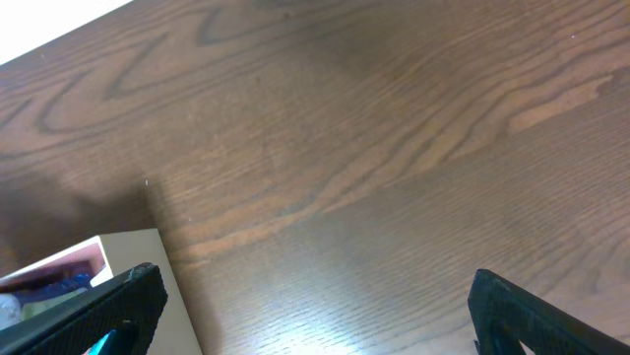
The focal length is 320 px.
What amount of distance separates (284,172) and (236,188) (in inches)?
2.37

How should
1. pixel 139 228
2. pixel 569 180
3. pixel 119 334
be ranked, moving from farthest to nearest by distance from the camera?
pixel 139 228 > pixel 569 180 > pixel 119 334

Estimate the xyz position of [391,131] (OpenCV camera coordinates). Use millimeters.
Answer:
(89, -50, 360)

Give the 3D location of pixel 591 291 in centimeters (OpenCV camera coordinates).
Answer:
(28.4, 11.7, 32.2)

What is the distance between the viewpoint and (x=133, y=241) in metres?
0.33

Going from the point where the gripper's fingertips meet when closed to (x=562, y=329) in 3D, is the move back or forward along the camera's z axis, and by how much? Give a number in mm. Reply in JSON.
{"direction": "back", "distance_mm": 35}

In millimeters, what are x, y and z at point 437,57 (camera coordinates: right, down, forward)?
(143, -134, 361)

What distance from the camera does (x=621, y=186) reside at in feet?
1.08

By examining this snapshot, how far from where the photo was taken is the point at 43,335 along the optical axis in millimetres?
59

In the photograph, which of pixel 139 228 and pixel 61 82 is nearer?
pixel 139 228

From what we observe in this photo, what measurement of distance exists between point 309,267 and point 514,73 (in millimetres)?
313

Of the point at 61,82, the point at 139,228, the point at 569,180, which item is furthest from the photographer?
the point at 61,82

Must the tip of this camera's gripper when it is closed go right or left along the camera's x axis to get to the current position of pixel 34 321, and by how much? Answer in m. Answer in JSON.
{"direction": "left", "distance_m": 0.056}

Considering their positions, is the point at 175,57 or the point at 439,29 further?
the point at 175,57

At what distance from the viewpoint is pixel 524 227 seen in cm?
33.5

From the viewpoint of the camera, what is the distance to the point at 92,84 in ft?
1.34

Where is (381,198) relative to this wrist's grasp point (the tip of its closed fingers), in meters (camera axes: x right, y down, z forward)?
(0.077, -0.010, 0.259)

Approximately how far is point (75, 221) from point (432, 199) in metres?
0.43

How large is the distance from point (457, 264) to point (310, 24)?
0.32 meters

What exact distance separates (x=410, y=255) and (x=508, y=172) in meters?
0.14

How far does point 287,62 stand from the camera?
0.38 meters

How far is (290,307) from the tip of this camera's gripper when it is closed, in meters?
0.28

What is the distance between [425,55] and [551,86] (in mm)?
138

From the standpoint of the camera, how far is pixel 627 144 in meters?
0.33

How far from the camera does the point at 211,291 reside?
36.6 centimetres

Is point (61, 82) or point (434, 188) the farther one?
point (61, 82)

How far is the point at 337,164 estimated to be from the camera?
0.36m
